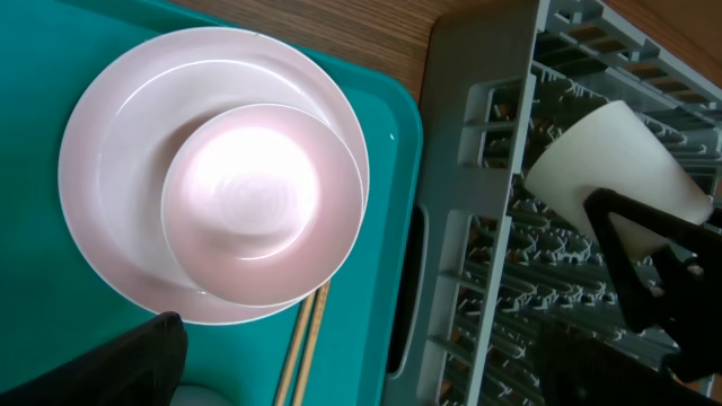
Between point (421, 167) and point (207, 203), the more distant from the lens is point (421, 167).
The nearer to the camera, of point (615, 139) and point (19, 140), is point (19, 140).
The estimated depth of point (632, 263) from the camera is 213 mm.
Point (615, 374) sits 67 mm from the camera.
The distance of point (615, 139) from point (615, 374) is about 208 mm.
